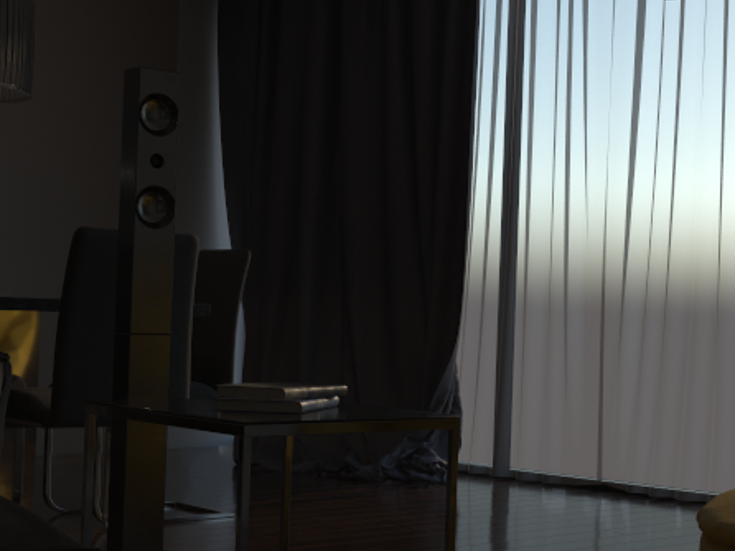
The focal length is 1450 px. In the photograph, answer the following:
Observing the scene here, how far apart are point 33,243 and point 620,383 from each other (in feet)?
10.0

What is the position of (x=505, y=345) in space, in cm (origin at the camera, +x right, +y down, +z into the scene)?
(62, 32, 669)

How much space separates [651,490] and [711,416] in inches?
16.5

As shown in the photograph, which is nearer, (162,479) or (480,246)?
(162,479)

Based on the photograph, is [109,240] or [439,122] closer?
[109,240]

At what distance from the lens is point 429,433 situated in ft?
22.2

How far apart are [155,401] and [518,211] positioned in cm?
386

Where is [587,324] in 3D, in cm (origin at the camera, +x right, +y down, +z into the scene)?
(95, 21, 636)

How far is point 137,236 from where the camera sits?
336 cm

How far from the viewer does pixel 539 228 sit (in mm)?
6573

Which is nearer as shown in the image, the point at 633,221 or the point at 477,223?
the point at 633,221

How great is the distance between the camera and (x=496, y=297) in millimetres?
6779

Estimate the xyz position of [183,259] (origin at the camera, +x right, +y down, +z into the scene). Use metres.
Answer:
(-0.52, -0.04, 4.50)

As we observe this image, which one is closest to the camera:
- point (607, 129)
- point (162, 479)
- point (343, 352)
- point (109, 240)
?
point (162, 479)

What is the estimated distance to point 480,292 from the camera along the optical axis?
22.6 feet

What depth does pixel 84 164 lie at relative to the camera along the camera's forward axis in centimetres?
773

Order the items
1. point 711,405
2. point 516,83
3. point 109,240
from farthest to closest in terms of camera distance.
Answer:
point 516,83, point 711,405, point 109,240

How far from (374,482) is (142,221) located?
3373 millimetres

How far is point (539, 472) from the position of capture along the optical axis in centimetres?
654

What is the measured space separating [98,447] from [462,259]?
219 cm

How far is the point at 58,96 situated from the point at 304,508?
9.55ft

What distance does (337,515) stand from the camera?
216 inches

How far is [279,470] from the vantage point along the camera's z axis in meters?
6.94
